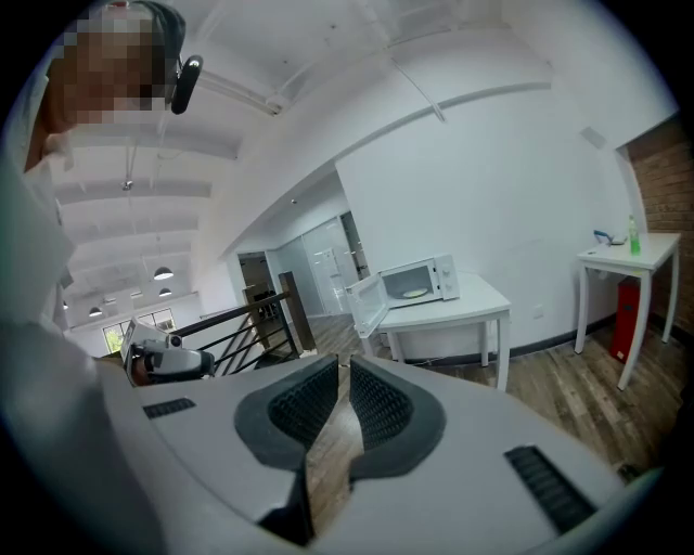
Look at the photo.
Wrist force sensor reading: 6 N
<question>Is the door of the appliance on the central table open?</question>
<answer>Yes, the door of the appliance is open.</answer>
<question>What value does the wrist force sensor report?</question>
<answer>It reports 6 N.</answer>
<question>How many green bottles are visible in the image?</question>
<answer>There is one green bottle visible.</answer>
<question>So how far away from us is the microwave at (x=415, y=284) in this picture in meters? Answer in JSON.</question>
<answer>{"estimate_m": 0.97}</answer>
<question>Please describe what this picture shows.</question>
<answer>A fisheye view shows a gripper with dark textured jaws in a white-walled room with a wooden-look floor, white tables, an open microwave and a railing, while a person with a blurred face appears at the left.</answer>
